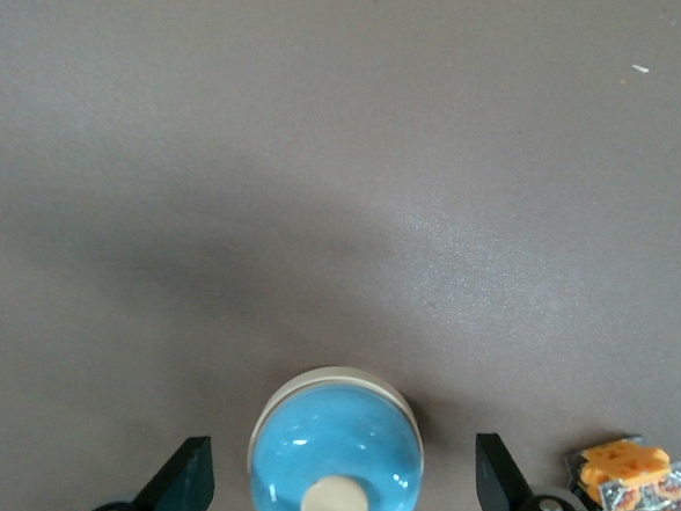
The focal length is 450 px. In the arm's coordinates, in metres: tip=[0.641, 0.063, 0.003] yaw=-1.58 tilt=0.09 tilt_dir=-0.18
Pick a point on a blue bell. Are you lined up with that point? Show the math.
Blue bell: at (336, 476)
Spot straight below the gripper: (343, 443)
Error right in the image ~ -0.001 m
Error up in the image ~ 0.002 m
Image right, in the arm's axes = (cos(yaw), sin(yaw)) = (cos(-1.58), sin(-1.58)) = (-0.009, -1.000)
Image up, in the arm's axes = (-sin(yaw), cos(yaw)) = (1.000, -0.009)
Move = error right * image right + error up * image up = -0.001 * (-0.009, -1.000) + 0.002 * (1.000, -0.009) = (0.002, 0.001) m
Goal = tip + move = (0.641, 0.063) + (0.002, 0.001) = (0.643, 0.064) m
Length of the move = sqrt(0.002**2 + 0.001**2) = 0.002 m
Lined up (within 0.02 m)? 0.002 < 0.02, so yes
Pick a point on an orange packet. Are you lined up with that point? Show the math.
Orange packet: at (631, 476)
Spot straight below the gripper: (343, 443)
Error right in the image ~ 0.098 m
Error up in the image ~ -0.007 m
Image right, in the arm's axes = (cos(yaw), sin(yaw)) = (cos(-1.58), sin(-1.58)) = (-0.009, -1.000)
Image up, in the arm's axes = (-sin(yaw), cos(yaw)) = (1.000, -0.009)
Move = error right * image right + error up * image up = 0.098 * (-0.009, -1.000) + (-0.007) * (1.000, -0.009) = (-0.008, -0.098) m
Goal = tip + move = (0.641, 0.063) + (-0.008, -0.098) = (0.633, -0.035) m
Length of the move = sqrt((-0.008)**2 + (-0.098)**2) = 0.098 m
Lined up (within 0.02 m)? 0.098 >= 0.02, so no
